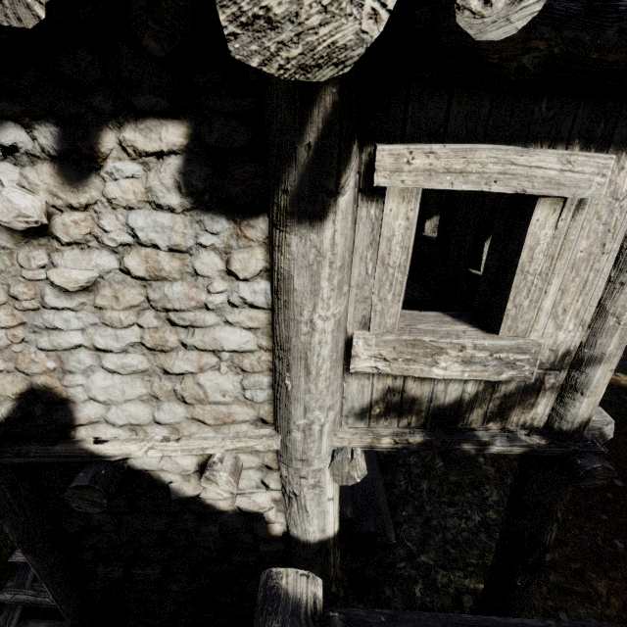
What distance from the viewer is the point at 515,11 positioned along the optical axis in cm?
80

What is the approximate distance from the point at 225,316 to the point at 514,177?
1.98 meters

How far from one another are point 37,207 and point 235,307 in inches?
49.7

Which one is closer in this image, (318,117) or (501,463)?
(318,117)

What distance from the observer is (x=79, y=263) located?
6.73ft

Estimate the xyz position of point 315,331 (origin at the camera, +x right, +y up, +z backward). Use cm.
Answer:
(2, -12, -203)

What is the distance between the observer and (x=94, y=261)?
2049 millimetres

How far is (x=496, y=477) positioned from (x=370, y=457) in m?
2.51

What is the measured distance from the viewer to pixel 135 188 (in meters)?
1.87

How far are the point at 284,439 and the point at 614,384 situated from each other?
8973 mm

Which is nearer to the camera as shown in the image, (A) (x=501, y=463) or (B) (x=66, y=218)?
(B) (x=66, y=218)

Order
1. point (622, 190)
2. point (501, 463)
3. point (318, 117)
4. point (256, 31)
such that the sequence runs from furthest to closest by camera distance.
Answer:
point (501, 463)
point (622, 190)
point (318, 117)
point (256, 31)

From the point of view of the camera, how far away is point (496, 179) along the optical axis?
1817 millimetres

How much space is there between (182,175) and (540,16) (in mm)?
1983

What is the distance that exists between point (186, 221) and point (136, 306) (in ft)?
2.33

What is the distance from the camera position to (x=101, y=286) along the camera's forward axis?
2111 millimetres

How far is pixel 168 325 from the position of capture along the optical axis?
2.21m

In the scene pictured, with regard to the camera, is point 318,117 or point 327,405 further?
point 327,405

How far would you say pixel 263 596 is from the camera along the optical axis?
1.83 metres

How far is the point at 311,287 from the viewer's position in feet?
6.26

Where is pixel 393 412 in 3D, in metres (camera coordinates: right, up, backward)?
(0.67, -0.83, -2.62)

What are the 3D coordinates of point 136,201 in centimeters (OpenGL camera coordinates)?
(-107, 68, -189)

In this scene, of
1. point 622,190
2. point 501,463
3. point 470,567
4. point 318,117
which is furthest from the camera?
point 501,463
